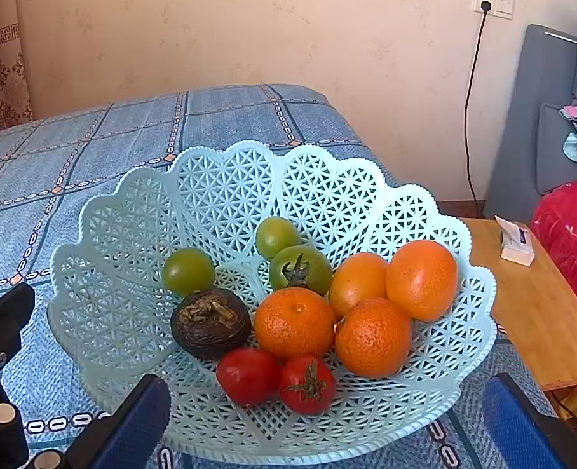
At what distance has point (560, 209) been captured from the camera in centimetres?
107.6

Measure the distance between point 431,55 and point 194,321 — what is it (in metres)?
1.29

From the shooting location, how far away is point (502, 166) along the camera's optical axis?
138.4cm

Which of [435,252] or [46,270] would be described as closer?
[435,252]

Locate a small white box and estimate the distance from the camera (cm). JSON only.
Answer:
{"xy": [515, 242], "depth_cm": 91.9}

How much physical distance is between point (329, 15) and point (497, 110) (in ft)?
2.45

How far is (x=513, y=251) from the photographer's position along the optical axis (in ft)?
2.98

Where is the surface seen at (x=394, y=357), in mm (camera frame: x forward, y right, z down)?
(158, 46, 53)

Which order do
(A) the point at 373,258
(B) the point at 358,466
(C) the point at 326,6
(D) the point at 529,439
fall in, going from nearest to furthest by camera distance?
(D) the point at 529,439
(B) the point at 358,466
(A) the point at 373,258
(C) the point at 326,6

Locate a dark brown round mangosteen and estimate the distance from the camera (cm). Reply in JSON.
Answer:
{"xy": [210, 321], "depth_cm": 18.0}

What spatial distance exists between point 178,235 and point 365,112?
3.799 feet

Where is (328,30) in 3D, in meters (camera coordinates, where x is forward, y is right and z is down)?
(1.093, 0.112, -0.635)

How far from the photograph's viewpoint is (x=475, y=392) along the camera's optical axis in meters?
0.17

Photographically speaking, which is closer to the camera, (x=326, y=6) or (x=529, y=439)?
(x=529, y=439)

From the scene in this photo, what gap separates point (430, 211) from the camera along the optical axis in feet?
0.75

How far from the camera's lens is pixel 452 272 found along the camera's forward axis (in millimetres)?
177

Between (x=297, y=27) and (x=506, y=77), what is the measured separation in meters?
0.80

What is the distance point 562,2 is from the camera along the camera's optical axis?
1.02m

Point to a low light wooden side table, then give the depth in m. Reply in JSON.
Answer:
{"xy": [544, 311], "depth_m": 0.774}

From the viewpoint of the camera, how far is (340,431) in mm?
138
